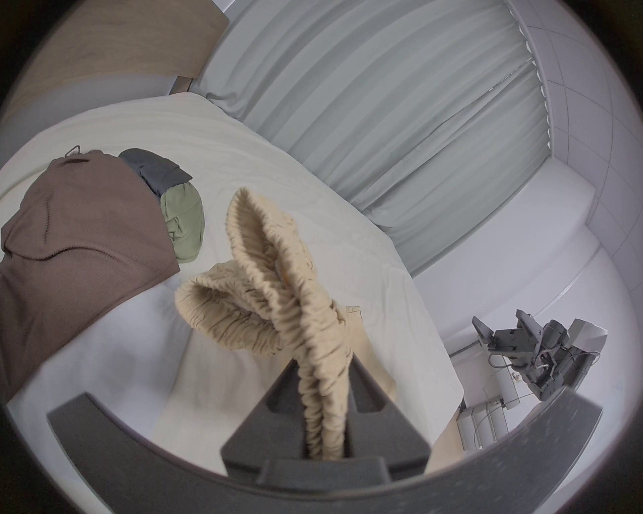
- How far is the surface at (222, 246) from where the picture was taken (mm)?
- About 294mm.
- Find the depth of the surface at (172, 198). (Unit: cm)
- About 21.3cm.
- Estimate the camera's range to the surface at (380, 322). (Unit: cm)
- About 51.0cm.
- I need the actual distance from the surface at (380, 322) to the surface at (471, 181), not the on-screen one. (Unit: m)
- About 1.666m.
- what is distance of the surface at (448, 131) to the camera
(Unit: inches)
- About 35.6in.
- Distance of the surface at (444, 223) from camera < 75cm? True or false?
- False.
